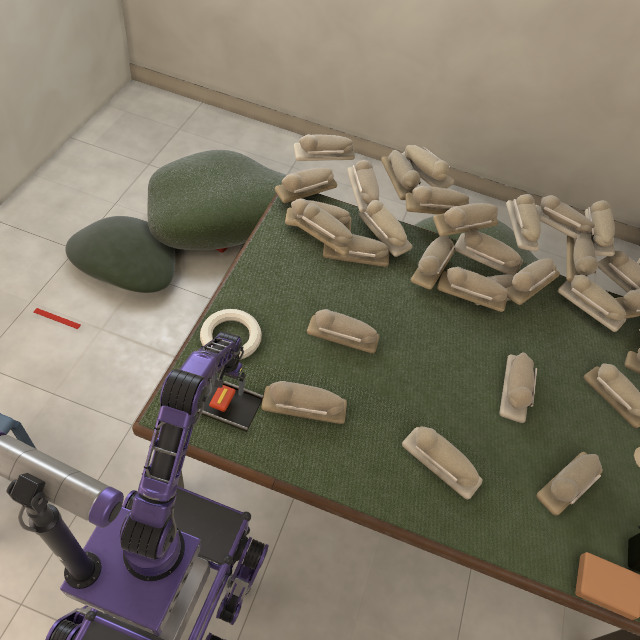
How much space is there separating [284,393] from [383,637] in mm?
1104

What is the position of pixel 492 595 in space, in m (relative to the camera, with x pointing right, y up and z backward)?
(0.709, -1.132, -2.473)

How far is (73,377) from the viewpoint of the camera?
111.20 inches

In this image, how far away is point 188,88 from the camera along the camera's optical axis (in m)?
4.142

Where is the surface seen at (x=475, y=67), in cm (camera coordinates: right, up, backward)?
(87.2, 141.7, -337.7)

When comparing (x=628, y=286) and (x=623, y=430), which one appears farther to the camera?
(x=628, y=286)

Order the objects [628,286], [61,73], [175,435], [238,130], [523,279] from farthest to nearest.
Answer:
1. [238,130]
2. [61,73]
3. [628,286]
4. [523,279]
5. [175,435]

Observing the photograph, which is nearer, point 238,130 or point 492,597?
point 492,597

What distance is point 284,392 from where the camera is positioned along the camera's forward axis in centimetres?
199.2

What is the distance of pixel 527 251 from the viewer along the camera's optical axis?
327.3cm

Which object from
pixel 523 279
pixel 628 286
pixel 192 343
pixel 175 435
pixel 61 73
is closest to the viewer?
pixel 175 435

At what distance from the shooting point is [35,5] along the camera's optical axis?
3.133 m

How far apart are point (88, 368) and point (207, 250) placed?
94.1 cm

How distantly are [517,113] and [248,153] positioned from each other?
5.494 feet

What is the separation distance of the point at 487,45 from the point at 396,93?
1.976 ft

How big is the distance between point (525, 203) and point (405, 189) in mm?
511

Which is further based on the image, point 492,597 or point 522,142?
point 522,142

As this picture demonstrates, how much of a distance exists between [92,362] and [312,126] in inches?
84.83

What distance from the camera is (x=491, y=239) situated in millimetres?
2457

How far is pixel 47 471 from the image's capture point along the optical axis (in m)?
1.115

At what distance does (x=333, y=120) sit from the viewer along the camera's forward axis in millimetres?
3951

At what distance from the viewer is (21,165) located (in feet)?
11.344

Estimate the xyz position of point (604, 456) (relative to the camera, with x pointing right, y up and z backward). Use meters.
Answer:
(0.998, -0.479, -2.112)
